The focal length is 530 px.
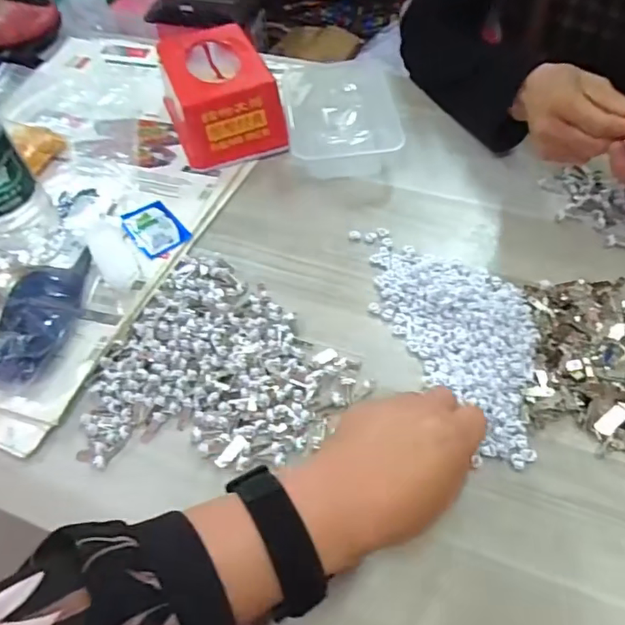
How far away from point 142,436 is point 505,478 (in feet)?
0.827

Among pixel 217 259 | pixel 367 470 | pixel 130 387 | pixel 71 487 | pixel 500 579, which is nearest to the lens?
pixel 367 470

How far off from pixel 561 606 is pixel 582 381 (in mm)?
147

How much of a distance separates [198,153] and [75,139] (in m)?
0.156

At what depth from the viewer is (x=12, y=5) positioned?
0.678 meters

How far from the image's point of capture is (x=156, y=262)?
468mm

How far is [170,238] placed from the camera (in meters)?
0.482

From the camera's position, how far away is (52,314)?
1.359 feet

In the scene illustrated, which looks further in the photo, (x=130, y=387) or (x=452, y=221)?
(x=452, y=221)

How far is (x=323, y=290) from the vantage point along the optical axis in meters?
0.449

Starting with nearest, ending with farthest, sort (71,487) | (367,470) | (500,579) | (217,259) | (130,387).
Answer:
(367,470), (500,579), (71,487), (130,387), (217,259)

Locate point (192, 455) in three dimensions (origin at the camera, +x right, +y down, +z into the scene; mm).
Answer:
(-84, 99, 366)

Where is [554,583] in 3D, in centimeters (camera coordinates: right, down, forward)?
(14.1, 15.7, 30.5)

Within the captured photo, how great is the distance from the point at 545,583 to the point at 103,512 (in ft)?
0.914

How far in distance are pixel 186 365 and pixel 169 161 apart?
10.18 inches

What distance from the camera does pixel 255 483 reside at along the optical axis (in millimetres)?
268

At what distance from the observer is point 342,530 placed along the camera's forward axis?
0.252m

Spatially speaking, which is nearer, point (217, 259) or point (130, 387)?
point (130, 387)

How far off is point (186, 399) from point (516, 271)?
0.292 m

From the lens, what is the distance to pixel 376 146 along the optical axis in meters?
0.545

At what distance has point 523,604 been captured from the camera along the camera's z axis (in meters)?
0.304

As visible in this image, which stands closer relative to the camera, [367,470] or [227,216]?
[367,470]

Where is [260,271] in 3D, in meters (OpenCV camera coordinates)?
(-0.046, -0.036, 0.465)
